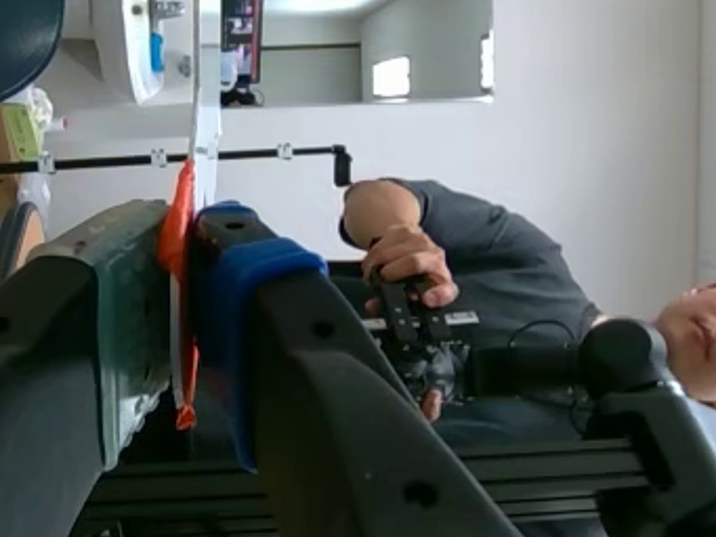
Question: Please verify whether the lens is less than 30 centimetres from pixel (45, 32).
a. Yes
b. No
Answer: b.

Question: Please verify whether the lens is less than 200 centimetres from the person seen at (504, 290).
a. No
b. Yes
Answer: b.

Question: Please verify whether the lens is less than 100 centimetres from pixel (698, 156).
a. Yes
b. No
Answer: b.

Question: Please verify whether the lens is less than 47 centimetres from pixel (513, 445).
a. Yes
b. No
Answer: b.

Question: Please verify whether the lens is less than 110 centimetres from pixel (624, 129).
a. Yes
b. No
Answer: b.

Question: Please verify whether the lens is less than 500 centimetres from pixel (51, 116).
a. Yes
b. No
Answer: a.

